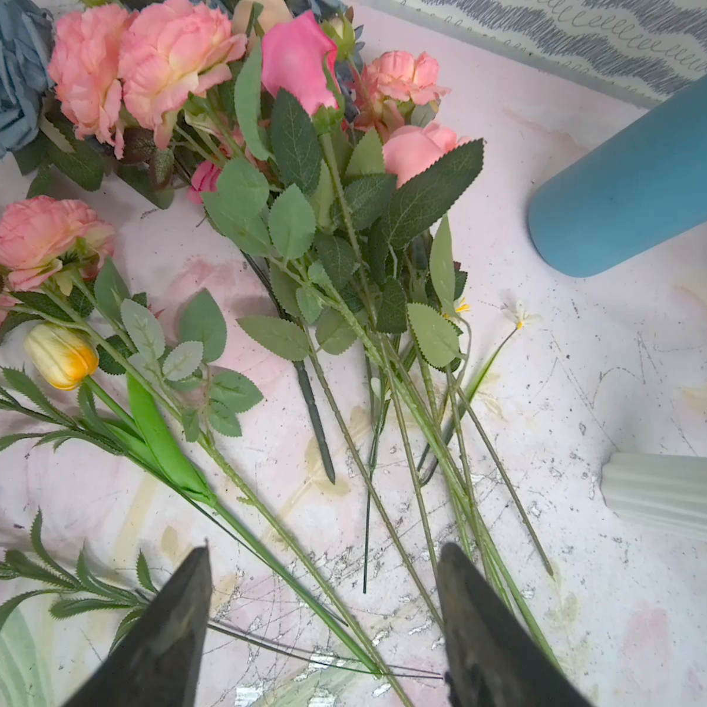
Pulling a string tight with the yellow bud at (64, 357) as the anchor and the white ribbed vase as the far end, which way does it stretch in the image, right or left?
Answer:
Right.
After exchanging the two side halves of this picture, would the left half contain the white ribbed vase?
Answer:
Yes.
